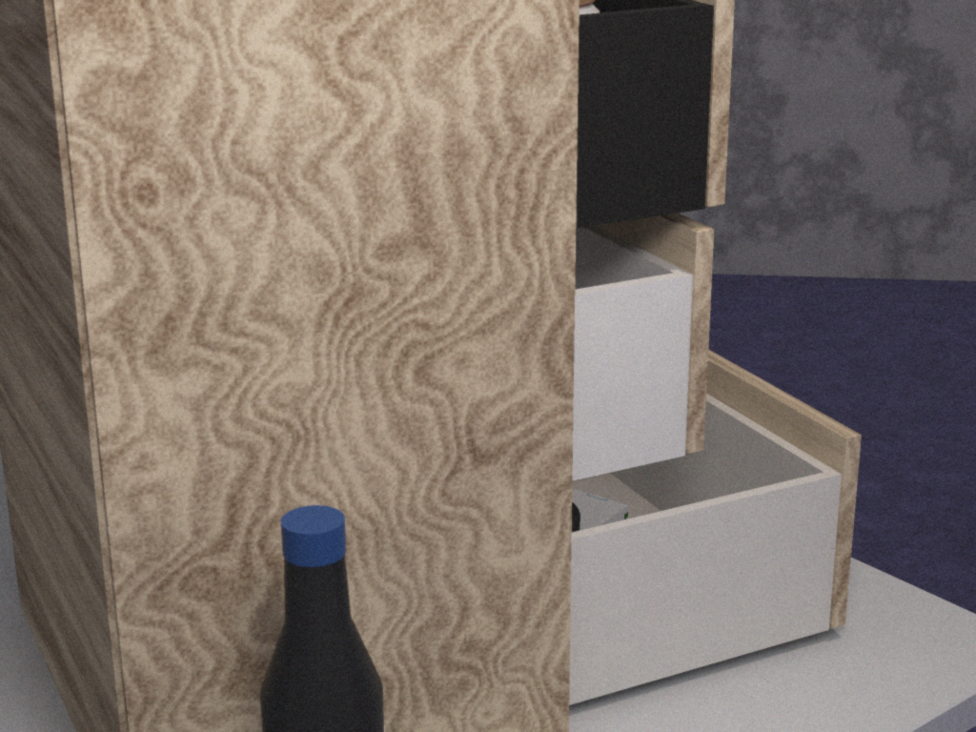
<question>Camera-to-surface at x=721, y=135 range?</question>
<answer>About 91.0cm.</answer>
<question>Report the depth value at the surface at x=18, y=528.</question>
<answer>About 107.7cm.</answer>
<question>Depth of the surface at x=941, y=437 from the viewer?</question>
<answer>About 294.3cm.</answer>
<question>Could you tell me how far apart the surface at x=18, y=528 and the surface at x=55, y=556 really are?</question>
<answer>About 14.0cm.</answer>
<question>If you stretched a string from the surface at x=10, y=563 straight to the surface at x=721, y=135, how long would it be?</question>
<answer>About 63.2cm.</answer>
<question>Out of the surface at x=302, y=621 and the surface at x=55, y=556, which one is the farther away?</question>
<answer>The surface at x=55, y=556.</answer>
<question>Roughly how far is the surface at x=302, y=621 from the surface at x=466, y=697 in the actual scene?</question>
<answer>About 21.3cm.</answer>
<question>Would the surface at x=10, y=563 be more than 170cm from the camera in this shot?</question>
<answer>No.</answer>
